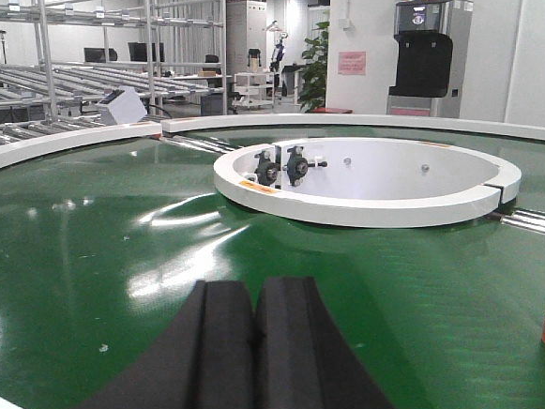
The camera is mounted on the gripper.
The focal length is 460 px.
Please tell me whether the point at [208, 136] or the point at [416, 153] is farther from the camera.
The point at [208, 136].
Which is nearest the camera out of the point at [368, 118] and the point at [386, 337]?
The point at [386, 337].
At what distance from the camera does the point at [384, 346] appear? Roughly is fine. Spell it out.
Forty-three centimetres.
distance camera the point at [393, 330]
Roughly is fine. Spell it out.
Forty-five centimetres.
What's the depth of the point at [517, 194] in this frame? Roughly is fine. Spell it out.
Eighty-nine centimetres.
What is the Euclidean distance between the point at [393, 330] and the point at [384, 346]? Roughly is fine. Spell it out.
Three centimetres.
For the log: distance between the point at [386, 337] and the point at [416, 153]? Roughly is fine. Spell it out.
Eighty-two centimetres.
